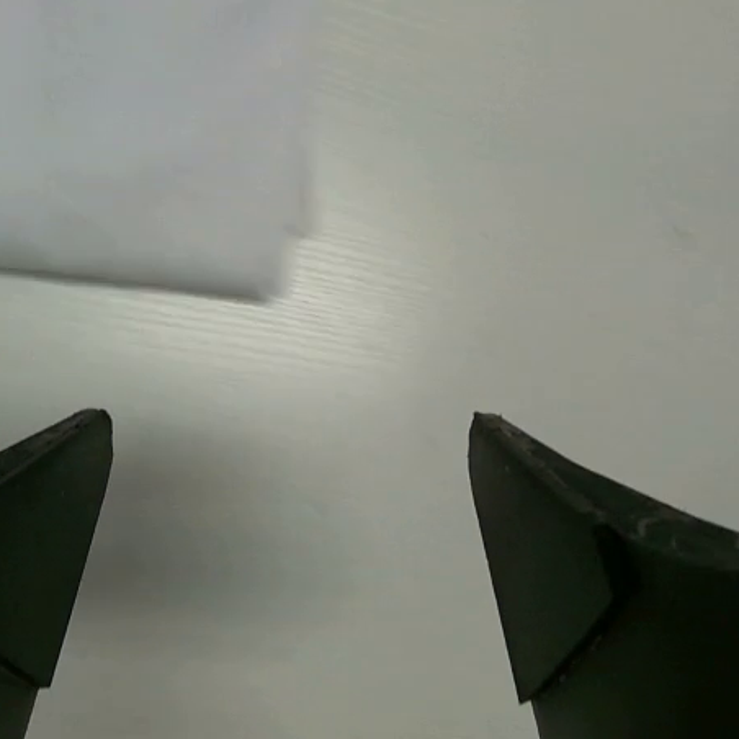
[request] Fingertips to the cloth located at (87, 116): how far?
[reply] Something like 19.7 cm.
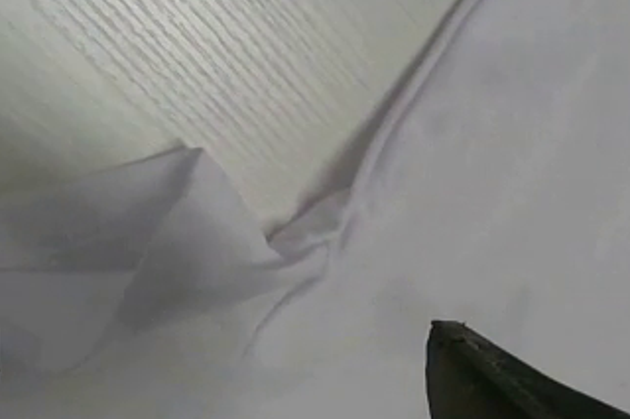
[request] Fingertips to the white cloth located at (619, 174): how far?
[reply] Something like 19.5 cm.
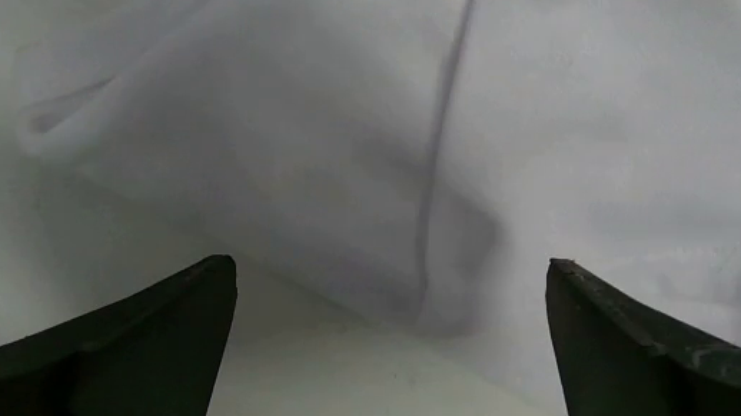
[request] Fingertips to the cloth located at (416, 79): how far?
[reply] Something like 5.3 cm.
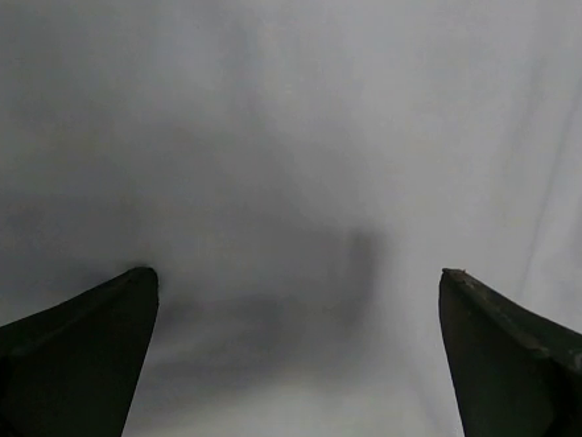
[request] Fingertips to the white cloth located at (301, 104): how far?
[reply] Something like 4.9 cm.
